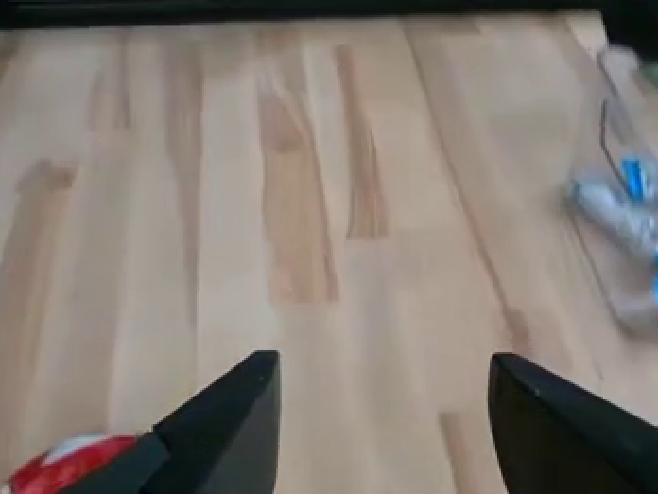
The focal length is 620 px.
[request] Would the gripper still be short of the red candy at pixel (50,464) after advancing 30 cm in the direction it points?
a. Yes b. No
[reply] b. No
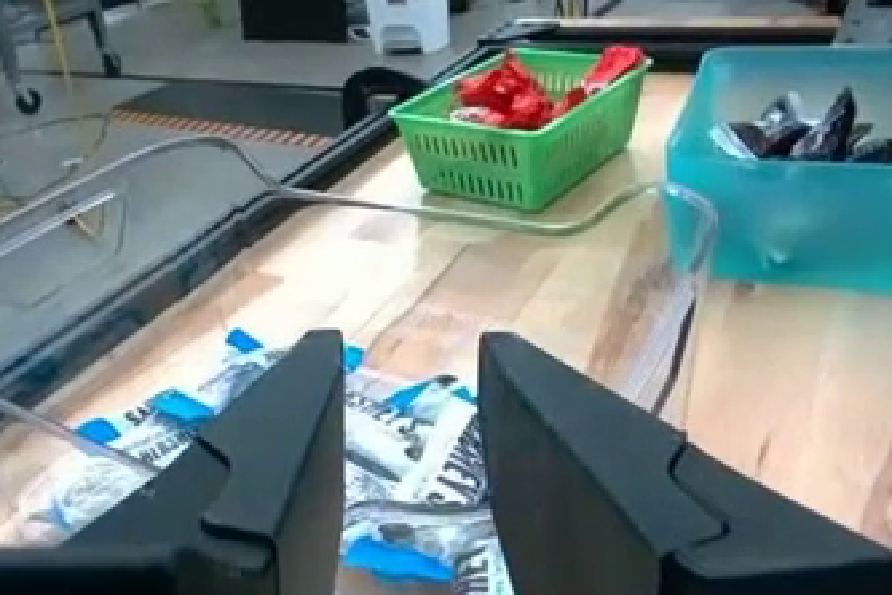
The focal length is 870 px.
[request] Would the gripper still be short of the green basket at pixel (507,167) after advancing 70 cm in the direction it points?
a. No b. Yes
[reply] a. No
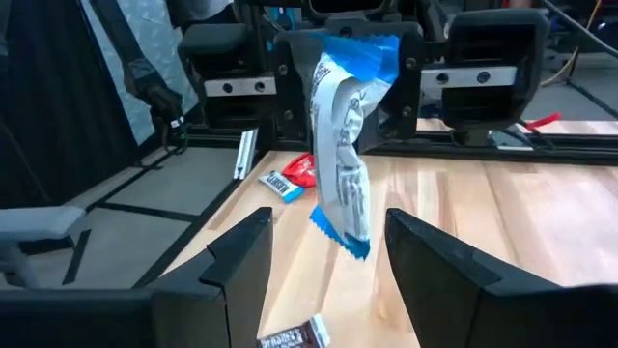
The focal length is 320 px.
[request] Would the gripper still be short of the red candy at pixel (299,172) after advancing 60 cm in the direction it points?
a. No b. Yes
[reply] a. No
